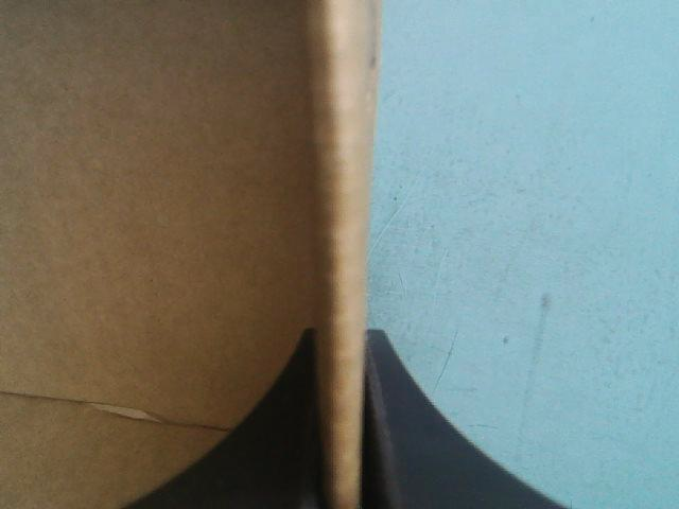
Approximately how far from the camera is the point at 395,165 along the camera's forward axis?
0.36 meters

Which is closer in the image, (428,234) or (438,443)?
(438,443)

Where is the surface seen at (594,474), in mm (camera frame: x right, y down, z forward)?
(157, 150, 324)

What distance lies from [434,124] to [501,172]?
0.06 m

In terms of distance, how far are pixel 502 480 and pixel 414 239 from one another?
11.26 inches

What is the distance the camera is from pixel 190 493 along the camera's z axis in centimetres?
6.1

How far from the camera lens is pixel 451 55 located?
1.237 ft

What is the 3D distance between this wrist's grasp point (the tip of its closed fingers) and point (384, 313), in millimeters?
219

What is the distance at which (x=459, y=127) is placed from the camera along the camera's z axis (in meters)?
0.37

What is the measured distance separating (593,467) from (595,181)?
7.25 inches

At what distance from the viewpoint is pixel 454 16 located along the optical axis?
383 millimetres

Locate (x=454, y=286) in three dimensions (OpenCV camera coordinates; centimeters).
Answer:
(7.6, 3.7, 34.4)

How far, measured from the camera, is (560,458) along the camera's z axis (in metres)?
0.33

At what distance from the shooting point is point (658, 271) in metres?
0.35

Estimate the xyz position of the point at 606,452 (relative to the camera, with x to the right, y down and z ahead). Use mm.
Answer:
(166, 138, 327)

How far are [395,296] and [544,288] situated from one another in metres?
0.10

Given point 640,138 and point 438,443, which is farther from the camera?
point 640,138

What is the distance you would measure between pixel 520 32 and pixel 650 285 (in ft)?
0.65

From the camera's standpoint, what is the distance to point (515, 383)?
0.33 metres

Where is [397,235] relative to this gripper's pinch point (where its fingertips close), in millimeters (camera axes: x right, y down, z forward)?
(38, -28, 227)

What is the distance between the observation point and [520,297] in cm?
34.4

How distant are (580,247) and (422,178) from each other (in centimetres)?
11.5

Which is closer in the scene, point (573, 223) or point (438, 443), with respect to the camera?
point (438, 443)

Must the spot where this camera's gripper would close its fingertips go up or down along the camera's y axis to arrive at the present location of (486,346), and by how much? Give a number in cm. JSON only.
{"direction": "down", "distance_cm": 4.3}

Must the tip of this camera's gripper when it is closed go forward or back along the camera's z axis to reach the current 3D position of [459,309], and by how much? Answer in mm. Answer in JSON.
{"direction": "forward", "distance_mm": 219}
